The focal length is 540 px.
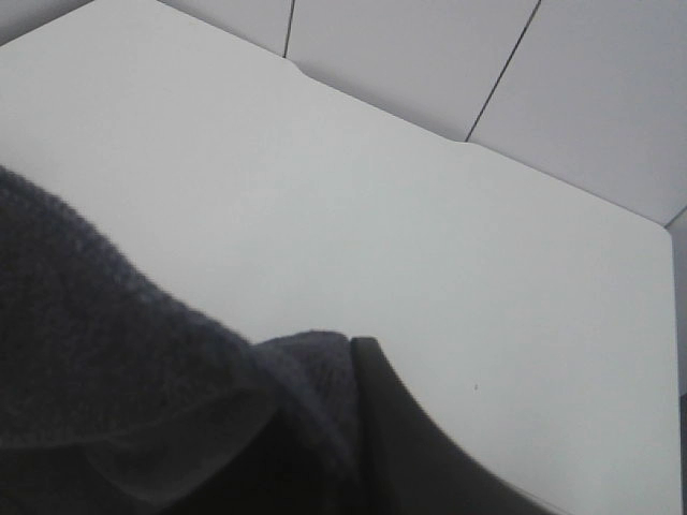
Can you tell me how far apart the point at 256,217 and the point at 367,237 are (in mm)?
159

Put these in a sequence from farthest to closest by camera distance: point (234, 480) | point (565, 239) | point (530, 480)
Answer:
point (565, 239)
point (530, 480)
point (234, 480)

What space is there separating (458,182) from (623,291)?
29.6 centimetres

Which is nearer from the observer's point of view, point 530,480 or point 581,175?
point 530,480

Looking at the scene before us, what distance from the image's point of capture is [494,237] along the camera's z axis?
0.825m

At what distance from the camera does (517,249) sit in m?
0.821

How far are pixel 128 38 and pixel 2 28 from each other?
0.205 metres

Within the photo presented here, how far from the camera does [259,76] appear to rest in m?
0.930

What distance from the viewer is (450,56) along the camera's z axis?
830mm

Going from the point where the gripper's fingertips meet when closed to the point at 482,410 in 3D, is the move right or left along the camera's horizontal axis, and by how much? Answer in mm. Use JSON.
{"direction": "right", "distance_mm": 165}

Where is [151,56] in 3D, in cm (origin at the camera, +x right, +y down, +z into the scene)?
(-31.5, -30.1, 89.0)

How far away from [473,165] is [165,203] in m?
0.509

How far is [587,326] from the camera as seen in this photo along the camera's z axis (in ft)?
2.495

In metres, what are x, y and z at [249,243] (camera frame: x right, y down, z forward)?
(-0.124, 0.005, 0.706)

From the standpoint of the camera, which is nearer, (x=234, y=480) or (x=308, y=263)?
(x=234, y=480)

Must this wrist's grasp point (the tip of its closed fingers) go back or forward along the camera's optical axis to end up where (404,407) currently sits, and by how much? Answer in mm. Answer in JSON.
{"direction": "back", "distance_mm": 31}

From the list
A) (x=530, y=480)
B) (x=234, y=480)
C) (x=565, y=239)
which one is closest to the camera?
(x=234, y=480)

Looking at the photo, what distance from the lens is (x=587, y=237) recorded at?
2.867 ft

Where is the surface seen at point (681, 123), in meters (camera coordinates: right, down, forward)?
(0.477, -0.163, 0.767)

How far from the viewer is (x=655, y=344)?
0.769m

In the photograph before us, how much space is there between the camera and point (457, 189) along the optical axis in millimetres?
872

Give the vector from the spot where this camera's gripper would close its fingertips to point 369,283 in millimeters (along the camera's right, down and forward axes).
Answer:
(35, 28, 594)

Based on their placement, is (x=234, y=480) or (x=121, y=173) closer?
(x=234, y=480)

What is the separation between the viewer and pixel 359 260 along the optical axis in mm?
734

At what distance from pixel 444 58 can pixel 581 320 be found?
1.439ft

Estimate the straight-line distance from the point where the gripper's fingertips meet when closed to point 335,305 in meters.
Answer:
0.562

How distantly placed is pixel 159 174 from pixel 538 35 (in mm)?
562
